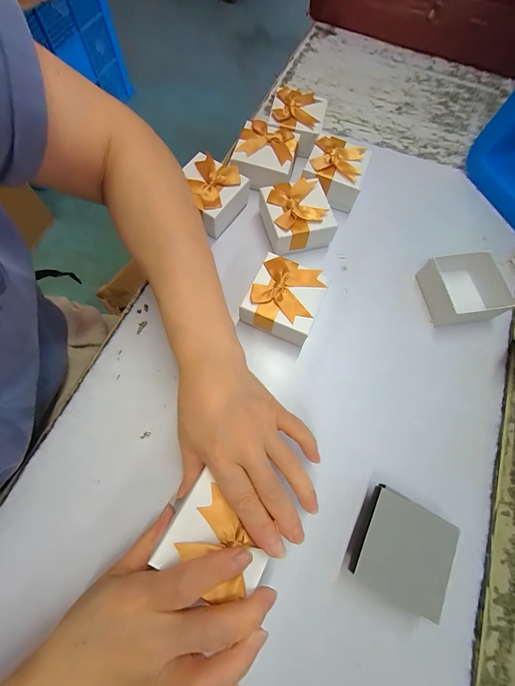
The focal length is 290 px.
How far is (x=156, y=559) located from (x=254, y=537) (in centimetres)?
6.5

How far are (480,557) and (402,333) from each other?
0.669ft

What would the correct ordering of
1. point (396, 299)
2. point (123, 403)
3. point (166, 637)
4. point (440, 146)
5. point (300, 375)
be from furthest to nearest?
point (440, 146) > point (396, 299) > point (300, 375) > point (123, 403) > point (166, 637)

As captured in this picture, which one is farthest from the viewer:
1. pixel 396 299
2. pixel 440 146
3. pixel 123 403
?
pixel 440 146

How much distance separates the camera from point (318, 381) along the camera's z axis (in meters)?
0.294

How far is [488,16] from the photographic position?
429 mm

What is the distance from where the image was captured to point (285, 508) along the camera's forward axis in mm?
200

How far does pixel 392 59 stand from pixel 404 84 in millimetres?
64

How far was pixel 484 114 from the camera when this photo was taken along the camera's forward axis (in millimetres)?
446

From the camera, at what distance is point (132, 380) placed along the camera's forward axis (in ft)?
0.912

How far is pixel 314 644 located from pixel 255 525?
0.117 m

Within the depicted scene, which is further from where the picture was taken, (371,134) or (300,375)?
(371,134)

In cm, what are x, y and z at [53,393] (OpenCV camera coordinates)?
(-21.3, 5.3, 30.0)

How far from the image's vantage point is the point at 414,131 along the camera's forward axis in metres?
0.418

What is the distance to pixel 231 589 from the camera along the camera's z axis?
0.185m

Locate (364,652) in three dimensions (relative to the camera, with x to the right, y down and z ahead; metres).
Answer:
(0.080, 0.232, 0.215)

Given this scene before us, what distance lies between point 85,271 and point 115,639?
1.277 meters

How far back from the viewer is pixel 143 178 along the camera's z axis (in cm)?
21.3

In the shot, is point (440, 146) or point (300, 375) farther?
point (440, 146)

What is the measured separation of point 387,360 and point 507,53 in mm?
669

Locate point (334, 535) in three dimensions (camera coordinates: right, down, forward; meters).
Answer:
(0.065, 0.163, 0.244)

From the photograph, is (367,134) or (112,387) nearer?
(112,387)

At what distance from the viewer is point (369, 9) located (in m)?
0.496
